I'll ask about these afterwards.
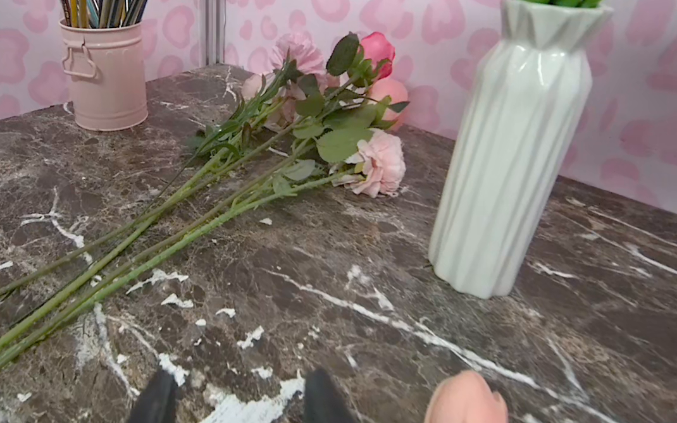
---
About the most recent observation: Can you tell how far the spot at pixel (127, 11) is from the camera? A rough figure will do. Around 41 centimeters
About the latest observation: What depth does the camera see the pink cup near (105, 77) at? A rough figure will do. Around 42 centimeters
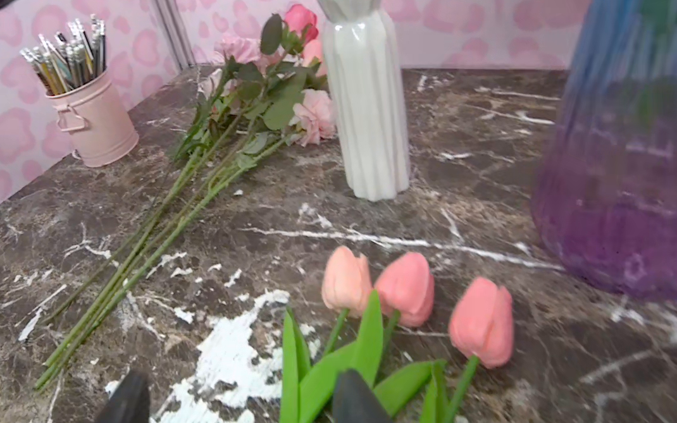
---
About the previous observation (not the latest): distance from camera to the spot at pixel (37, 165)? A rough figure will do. Around 38 centimeters
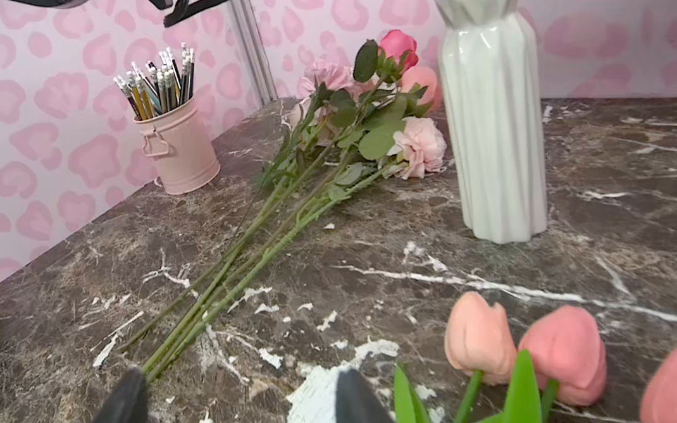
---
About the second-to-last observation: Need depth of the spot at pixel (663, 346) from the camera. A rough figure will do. Around 30 centimeters
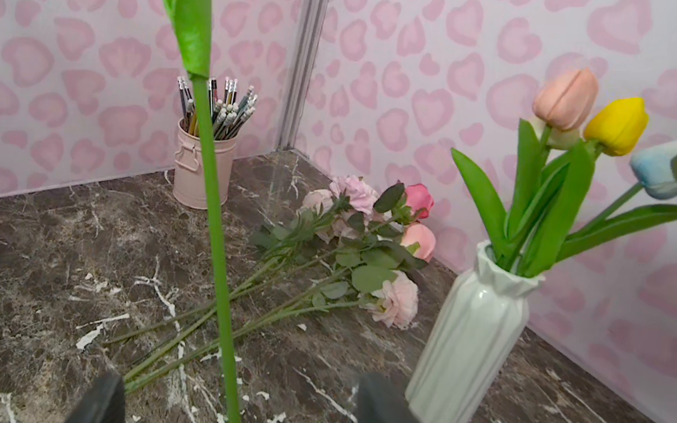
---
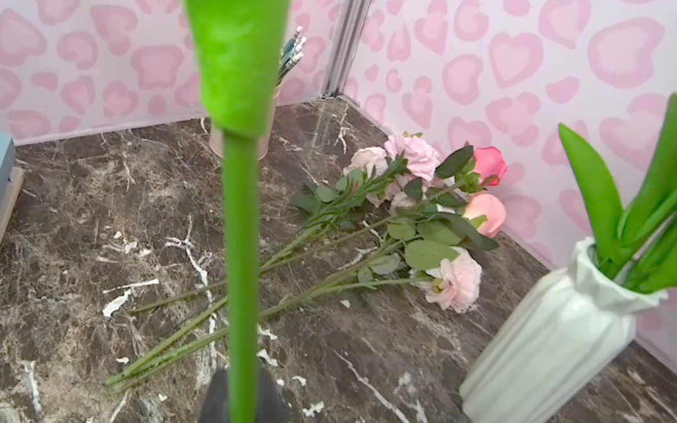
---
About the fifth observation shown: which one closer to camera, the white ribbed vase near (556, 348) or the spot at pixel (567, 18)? The white ribbed vase near (556, 348)
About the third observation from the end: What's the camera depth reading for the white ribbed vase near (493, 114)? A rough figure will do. Around 32 centimeters
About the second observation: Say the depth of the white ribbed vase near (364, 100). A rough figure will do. Around 35 centimeters
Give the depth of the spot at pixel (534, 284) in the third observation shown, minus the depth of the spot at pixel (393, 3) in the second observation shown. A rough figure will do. -26 centimeters
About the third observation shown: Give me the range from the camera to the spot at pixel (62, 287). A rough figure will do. Around 46 centimeters
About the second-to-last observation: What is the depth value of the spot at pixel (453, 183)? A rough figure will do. Around 74 centimeters
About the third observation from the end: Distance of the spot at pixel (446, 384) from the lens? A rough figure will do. Around 29 centimeters
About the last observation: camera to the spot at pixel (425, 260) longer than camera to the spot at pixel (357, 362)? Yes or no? Yes
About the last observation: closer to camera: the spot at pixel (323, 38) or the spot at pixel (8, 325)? The spot at pixel (8, 325)
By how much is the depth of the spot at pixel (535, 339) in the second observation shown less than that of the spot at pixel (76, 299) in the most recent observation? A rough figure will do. 7 centimeters
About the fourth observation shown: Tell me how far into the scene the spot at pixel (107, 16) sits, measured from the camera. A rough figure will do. Around 57 centimeters
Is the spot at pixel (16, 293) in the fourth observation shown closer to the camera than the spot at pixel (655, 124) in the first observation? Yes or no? Yes
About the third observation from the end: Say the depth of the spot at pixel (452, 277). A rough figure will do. Around 36 centimeters
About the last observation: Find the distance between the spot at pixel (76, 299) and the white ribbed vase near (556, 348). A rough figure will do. Around 40 centimeters
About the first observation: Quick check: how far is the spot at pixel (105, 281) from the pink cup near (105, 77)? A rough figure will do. Around 26 centimeters
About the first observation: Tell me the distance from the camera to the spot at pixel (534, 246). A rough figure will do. Around 40 centimeters
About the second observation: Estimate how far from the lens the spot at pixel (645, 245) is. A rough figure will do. Around 29 centimeters
